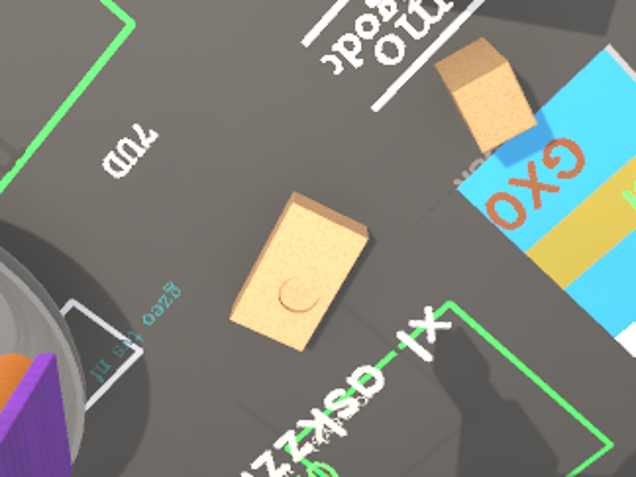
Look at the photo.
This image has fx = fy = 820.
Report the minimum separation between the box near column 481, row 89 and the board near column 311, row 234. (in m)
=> roughly 0.07 m
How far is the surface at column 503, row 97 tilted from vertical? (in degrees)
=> roughly 90 deg
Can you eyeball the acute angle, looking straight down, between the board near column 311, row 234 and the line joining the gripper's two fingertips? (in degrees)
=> roughly 63 deg
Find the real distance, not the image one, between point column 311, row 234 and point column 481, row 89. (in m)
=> roughly 0.11 m
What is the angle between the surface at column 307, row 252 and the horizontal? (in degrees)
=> roughly 0 deg
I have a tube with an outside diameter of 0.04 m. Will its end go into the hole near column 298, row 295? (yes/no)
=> no
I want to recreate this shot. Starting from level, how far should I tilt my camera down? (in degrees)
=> roughly 67 deg
